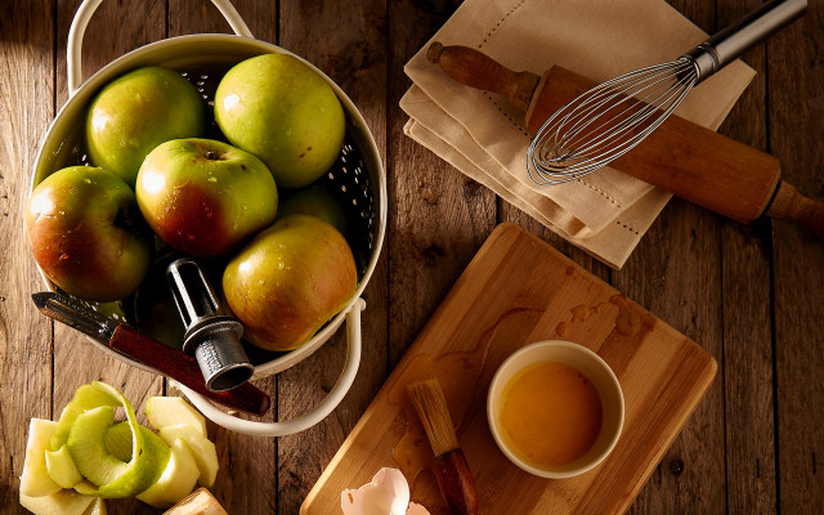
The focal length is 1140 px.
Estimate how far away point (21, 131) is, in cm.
82.7
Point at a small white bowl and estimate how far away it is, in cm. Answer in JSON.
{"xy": [591, 372], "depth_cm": 77.1}
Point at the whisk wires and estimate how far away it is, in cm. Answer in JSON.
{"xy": [608, 121], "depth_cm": 77.2}
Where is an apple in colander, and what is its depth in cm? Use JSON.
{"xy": [205, 195], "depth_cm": 62.9}
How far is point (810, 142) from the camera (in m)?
0.844
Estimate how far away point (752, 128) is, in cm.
84.5
